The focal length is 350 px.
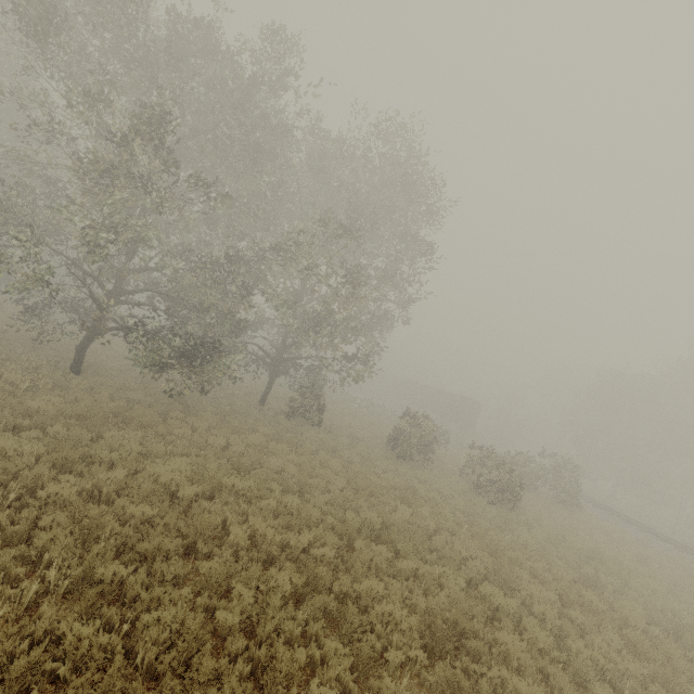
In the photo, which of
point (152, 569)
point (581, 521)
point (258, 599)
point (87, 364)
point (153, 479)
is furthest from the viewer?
point (581, 521)

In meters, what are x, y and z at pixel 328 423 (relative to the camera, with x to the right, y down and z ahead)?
(-1.29, 5.20, 23.62)

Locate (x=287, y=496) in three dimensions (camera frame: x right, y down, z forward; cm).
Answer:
(-180, 455, 1059)

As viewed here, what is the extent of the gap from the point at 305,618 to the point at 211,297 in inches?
548

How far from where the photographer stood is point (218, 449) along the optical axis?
11742 mm

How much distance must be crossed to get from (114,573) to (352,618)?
13.1 feet

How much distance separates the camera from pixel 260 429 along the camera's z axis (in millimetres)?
15836

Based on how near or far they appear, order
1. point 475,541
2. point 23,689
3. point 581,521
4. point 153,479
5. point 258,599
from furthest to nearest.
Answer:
point 581,521 → point 475,541 → point 153,479 → point 258,599 → point 23,689

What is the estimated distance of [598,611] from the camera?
9.73 meters

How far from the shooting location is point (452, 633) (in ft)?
22.5

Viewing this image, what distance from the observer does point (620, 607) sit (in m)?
10.4

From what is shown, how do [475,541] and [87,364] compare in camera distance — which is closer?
[475,541]

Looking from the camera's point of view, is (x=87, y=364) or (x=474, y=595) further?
(x=87, y=364)

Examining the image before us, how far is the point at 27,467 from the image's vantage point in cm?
729

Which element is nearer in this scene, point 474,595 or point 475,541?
point 474,595

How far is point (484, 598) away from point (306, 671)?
5.61 m

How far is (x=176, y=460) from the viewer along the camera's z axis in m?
9.66

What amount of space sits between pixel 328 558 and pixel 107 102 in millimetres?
14280

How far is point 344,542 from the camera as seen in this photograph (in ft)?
28.5

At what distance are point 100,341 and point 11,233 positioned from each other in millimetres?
16309

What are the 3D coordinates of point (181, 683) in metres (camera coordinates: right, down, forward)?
(-2.16, 4.39, 4.53)
